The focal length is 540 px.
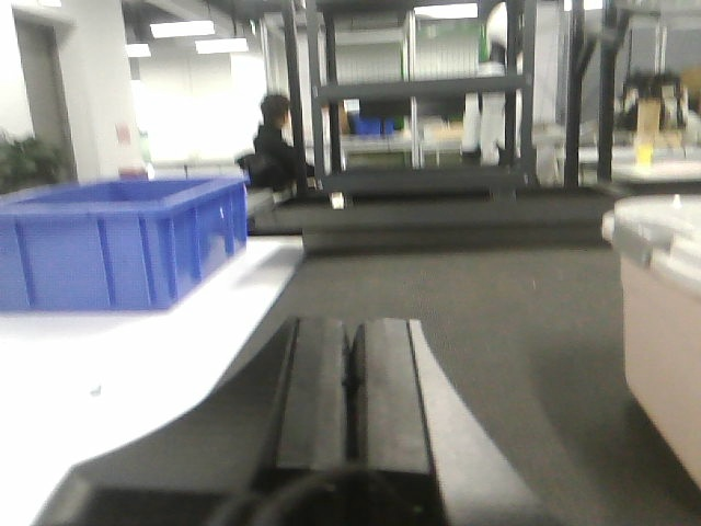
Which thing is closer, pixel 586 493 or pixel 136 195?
pixel 586 493

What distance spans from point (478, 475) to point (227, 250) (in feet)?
3.371

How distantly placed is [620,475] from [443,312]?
0.333 m

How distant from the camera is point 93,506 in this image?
51 mm

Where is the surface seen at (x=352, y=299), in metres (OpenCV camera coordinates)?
(0.020, 0.085, 0.759)

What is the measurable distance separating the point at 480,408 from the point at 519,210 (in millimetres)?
589

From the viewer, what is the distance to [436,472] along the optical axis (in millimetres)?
69

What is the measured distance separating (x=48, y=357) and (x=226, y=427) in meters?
0.702

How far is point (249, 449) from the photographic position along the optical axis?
0.067 metres

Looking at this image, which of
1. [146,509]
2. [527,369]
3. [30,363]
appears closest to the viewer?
[146,509]

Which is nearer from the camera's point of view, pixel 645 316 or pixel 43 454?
pixel 645 316

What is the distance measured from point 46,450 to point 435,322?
1.385 ft

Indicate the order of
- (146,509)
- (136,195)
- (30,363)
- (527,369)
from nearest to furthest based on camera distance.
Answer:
1. (146,509)
2. (527,369)
3. (30,363)
4. (136,195)

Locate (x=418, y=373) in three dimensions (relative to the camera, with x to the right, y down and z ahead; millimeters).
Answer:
(14, 23, 94)

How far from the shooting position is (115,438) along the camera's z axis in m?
0.458

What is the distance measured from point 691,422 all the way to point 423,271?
1.798ft

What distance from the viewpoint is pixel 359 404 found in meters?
0.084

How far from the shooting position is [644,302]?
392mm

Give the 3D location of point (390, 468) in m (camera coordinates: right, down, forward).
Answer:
(0.007, 0.030, 0.070)

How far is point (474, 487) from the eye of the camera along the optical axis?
2.64 inches

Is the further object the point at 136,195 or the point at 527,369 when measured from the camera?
the point at 136,195

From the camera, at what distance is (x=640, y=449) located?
393mm

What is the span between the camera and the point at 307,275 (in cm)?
90.6
